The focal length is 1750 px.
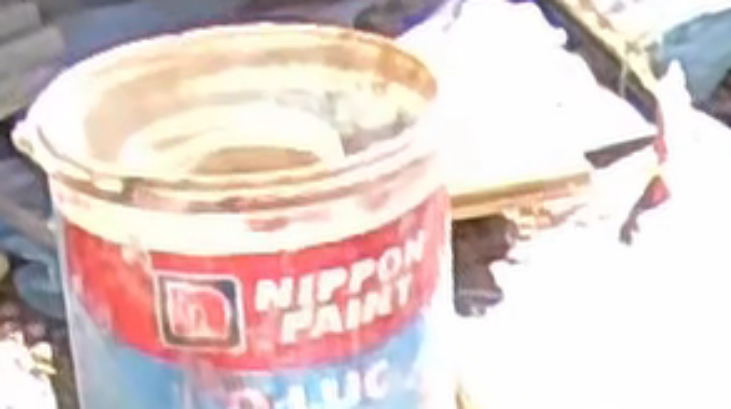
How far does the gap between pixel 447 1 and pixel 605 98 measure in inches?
5.10

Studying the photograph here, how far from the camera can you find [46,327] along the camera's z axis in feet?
3.12

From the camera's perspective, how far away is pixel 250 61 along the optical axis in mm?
823

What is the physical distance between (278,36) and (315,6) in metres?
0.56

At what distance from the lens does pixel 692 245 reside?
1012 mm

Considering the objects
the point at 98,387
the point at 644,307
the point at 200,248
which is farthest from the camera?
the point at 644,307

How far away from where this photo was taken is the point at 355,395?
736 mm

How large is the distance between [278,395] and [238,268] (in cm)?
6.1

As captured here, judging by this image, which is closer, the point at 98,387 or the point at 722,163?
the point at 98,387

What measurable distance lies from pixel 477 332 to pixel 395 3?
1.264ft

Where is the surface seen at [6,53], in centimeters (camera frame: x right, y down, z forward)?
(-21.1, -8.8, 105.2)

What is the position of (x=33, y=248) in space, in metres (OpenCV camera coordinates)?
(-0.181, 0.024, 0.969)

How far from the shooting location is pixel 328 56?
0.81 m

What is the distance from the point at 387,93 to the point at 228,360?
0.17m

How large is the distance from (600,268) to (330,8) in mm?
462

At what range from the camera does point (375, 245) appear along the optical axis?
0.72m

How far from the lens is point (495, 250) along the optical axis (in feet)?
3.31

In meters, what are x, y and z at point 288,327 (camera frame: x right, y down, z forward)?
(-0.031, 0.050, 0.710)

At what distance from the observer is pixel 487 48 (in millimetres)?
1213

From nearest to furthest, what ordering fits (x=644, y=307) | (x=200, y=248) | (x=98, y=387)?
1. (x=200, y=248)
2. (x=98, y=387)
3. (x=644, y=307)

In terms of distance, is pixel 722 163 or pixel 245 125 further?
pixel 722 163

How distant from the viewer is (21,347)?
94.4cm
